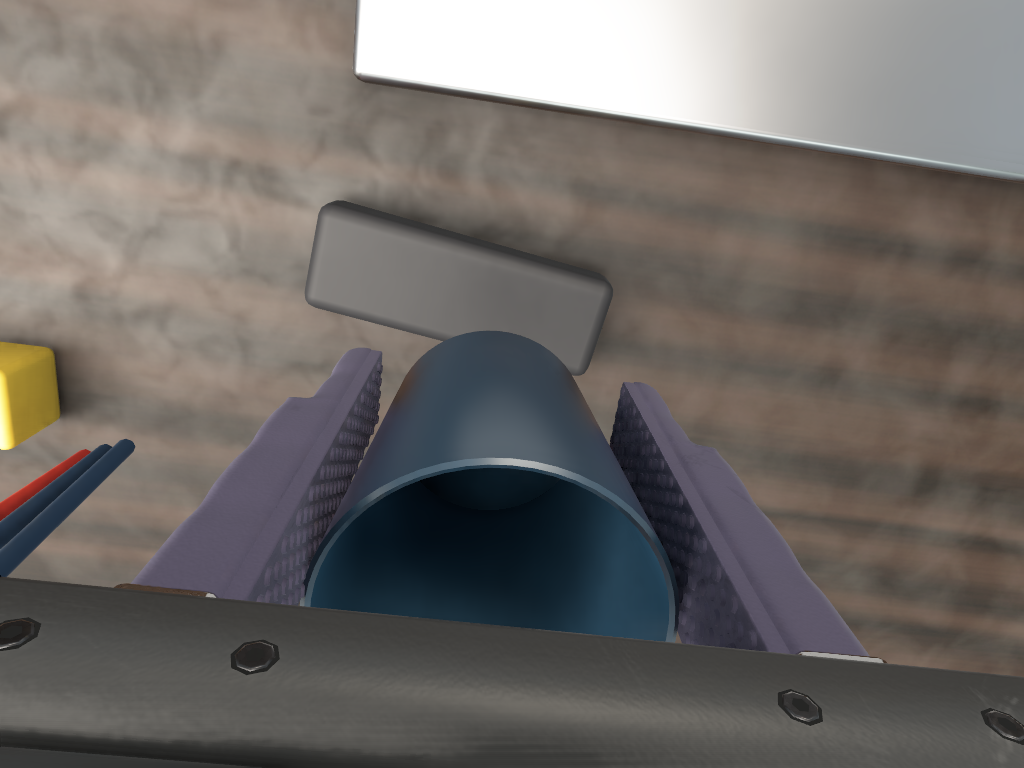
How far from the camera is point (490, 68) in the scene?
0.337m

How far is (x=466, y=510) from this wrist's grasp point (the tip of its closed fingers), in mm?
46

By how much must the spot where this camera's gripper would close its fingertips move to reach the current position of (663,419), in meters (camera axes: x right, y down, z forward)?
(0.045, 0.004, -0.031)

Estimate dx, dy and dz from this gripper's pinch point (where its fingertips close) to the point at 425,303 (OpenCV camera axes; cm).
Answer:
(-4.4, -5.1, 15.8)

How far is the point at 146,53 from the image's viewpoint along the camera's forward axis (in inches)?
13.83

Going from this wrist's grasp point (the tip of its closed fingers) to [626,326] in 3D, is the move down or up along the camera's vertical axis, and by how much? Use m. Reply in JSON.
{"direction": "up", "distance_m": 0.042}

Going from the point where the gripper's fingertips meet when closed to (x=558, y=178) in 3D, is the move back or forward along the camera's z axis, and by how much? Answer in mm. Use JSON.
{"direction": "forward", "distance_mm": 171}

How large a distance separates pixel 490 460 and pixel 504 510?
11.7 cm

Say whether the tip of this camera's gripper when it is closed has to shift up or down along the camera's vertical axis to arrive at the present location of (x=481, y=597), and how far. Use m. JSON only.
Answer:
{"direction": "down", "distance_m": 0.057}

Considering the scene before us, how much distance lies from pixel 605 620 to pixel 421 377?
8.1cm

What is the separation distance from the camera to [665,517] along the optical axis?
0.484 ft

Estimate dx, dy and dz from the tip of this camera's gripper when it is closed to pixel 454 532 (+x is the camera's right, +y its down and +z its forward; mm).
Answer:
(-15, 44, 8)

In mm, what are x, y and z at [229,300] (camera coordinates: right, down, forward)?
(-172, -51, 398)

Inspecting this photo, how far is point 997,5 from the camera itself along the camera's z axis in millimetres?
333

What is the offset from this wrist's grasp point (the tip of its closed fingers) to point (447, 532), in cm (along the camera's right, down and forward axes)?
(-1.7, 4.3, 0.6)

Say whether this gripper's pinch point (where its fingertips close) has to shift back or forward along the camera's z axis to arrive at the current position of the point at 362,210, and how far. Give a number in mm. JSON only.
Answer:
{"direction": "forward", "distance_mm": 149}

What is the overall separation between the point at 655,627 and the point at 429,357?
0.105 m

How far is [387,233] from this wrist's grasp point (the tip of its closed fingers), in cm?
18.0

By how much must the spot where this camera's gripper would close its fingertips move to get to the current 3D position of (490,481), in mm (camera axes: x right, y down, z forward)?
(-3, 29, 20)

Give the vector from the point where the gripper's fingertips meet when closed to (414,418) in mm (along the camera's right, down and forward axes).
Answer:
(-18, 2, -59)
